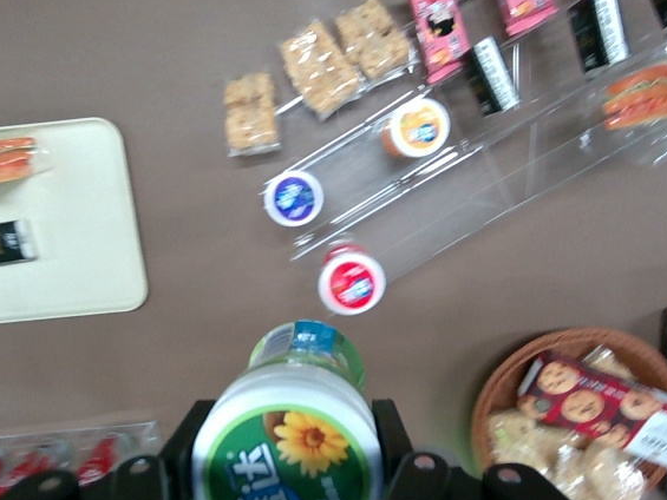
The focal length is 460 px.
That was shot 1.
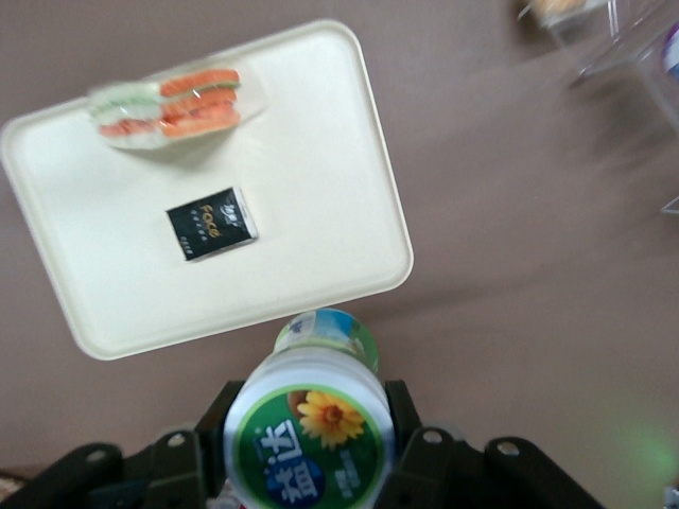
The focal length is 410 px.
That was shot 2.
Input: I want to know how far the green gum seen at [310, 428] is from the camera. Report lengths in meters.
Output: Approx. 0.121 m.
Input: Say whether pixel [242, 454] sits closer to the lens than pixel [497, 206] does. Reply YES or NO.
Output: YES.
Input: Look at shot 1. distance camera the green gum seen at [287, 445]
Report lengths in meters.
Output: Approx. 0.120 m.
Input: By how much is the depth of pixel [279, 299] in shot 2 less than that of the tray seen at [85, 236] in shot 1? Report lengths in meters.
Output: 0.187 m.
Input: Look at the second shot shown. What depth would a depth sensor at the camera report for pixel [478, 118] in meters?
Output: Approx. 0.397 m.
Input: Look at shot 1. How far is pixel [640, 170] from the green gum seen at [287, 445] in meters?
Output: Approx. 0.691 m.
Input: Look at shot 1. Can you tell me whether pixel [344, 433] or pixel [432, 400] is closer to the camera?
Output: Pixel [344, 433].
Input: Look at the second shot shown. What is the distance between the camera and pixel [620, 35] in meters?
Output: Approx. 0.377 m.
